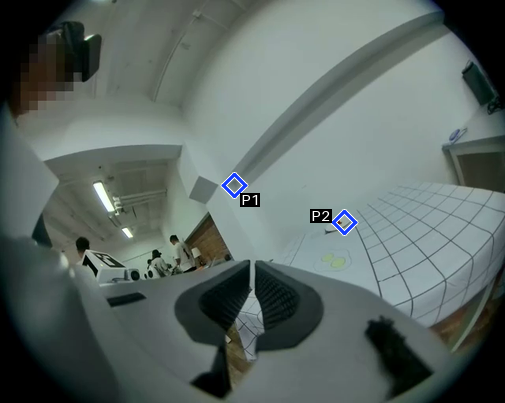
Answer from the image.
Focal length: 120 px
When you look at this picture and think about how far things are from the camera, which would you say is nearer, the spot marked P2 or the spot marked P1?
The spot marked P2
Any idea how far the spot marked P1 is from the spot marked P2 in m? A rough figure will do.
0.99 metres
